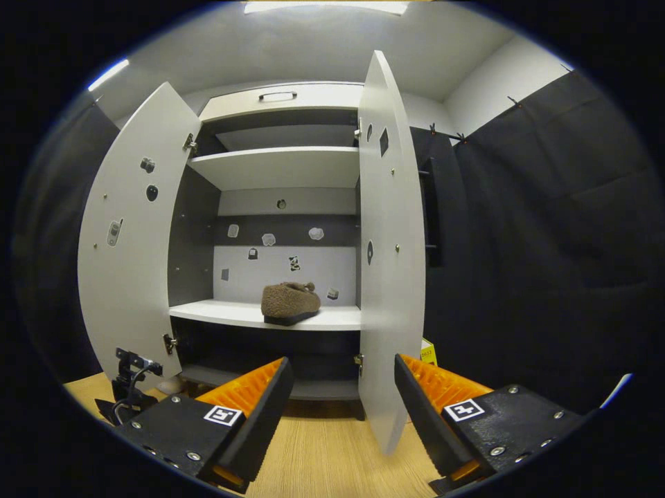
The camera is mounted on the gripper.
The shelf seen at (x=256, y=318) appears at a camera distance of 47 cm.
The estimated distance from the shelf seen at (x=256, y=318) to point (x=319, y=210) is 48 cm.
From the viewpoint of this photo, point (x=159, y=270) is 41 cm away.
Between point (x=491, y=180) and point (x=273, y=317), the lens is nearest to point (x=273, y=317).
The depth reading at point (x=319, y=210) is 78 cm.
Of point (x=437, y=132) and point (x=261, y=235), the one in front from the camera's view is point (x=261, y=235).
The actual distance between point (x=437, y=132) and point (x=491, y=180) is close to 51 cm.
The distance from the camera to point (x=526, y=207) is 61 cm.
